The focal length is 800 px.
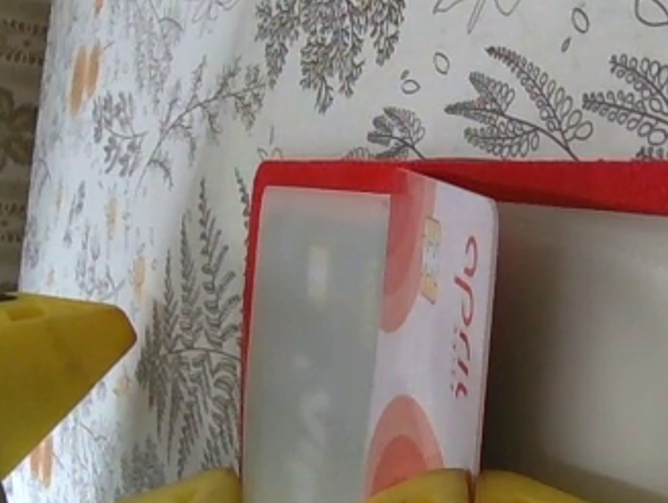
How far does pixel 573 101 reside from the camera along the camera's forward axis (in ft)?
0.352

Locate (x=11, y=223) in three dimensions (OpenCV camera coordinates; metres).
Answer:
(-0.249, -0.023, 0.668)

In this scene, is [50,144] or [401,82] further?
[50,144]

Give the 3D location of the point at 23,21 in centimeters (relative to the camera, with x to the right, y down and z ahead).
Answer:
(-23.8, -17.9, 65.1)

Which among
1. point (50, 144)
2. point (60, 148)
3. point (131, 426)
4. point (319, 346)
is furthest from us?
point (50, 144)

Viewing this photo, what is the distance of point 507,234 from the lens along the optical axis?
10.7 cm

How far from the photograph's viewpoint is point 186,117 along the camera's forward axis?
27.2cm

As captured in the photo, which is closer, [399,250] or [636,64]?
[636,64]

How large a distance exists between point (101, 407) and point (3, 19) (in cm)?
41.3

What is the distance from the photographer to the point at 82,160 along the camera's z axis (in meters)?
0.426

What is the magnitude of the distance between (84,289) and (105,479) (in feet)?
0.323

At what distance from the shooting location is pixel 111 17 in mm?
394

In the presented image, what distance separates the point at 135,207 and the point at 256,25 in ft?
0.409

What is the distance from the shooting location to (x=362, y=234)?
14.6 cm

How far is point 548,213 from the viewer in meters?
0.101

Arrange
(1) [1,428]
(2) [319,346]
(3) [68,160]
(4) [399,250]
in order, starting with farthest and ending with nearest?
1. (3) [68,160]
2. (1) [1,428]
3. (2) [319,346]
4. (4) [399,250]

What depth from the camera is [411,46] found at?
5.78 inches

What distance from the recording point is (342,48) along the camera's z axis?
17.3cm

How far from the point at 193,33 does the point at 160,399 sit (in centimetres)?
12.1

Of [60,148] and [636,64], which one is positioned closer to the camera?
[636,64]

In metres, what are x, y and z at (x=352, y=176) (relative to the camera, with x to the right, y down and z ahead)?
(0.004, -0.014, 0.155)

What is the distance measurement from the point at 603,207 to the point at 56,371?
214mm
